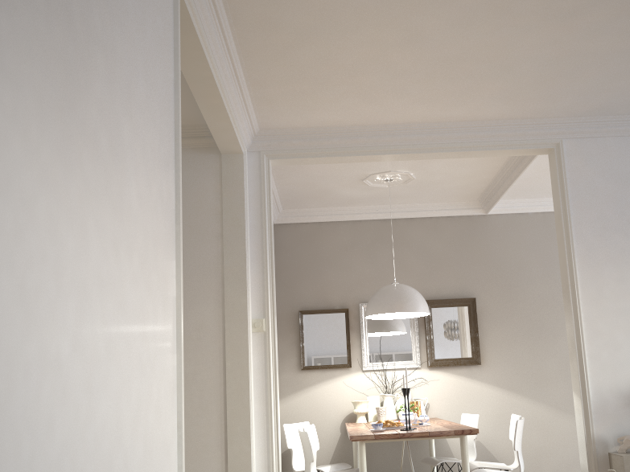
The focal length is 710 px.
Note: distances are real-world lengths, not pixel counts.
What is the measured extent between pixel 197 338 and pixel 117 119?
9.15ft

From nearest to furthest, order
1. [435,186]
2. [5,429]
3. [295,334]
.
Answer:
1. [5,429]
2. [435,186]
3. [295,334]

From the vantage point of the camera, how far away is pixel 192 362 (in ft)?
14.7

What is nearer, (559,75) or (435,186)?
(559,75)

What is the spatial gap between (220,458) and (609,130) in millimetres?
3367

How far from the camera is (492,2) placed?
10.9 ft

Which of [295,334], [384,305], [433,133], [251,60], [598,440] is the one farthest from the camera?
[295,334]

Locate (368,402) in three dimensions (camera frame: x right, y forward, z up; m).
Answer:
(0.49, 6.47, -1.53)

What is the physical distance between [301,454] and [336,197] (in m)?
2.32

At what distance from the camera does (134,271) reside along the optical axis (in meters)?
1.97

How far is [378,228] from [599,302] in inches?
106

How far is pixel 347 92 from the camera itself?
428 centimetres

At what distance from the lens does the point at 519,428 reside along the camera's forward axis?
478 centimetres

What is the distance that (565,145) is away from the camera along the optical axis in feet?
15.9

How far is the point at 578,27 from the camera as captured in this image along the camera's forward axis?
141 inches

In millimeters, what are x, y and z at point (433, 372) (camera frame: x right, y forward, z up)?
(1113, 6629, -1288)

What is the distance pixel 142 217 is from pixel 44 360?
2.66 feet

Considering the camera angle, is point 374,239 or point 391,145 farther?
point 374,239

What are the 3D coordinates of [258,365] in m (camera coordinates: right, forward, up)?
(-0.36, 4.59, -0.84)

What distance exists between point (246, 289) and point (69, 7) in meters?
3.09

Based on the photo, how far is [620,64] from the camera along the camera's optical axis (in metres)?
4.02

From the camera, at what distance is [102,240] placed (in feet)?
5.61

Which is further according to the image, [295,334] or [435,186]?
[295,334]
